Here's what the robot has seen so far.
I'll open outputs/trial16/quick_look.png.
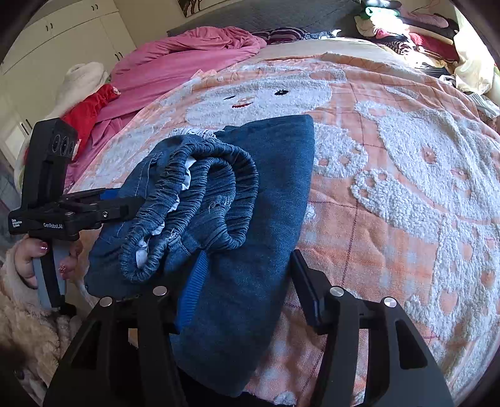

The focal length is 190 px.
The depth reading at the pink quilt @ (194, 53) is 64.5 centimetres.
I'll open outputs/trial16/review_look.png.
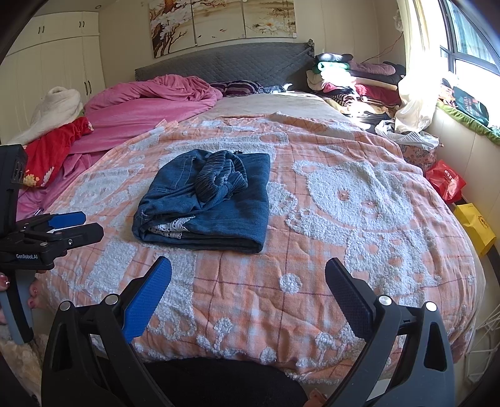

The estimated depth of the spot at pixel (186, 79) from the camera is 107.2 centimetres.
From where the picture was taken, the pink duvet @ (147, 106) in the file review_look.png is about 73.0 centimetres away.
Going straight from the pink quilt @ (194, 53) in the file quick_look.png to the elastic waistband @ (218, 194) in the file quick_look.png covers 89.2 centimetres.
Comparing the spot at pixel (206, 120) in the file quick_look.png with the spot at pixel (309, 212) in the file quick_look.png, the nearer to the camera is the spot at pixel (309, 212) in the file quick_look.png.
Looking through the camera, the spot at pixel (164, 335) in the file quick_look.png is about 4.9 centimetres away.
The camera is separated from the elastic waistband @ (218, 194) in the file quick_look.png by 12.5 centimetres.
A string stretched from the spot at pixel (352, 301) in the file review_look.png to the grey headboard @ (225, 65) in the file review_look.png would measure 226.7 centimetres.
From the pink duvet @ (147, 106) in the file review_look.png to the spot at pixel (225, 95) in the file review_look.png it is 109.9 centimetres.
